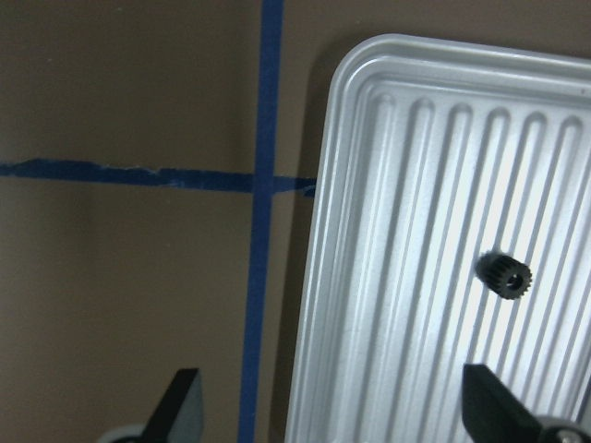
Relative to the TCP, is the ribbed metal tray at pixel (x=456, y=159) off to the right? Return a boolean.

True

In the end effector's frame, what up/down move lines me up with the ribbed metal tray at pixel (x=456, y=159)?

Up: 8.3 centimetres

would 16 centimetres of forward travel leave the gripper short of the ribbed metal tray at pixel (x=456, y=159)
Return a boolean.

False

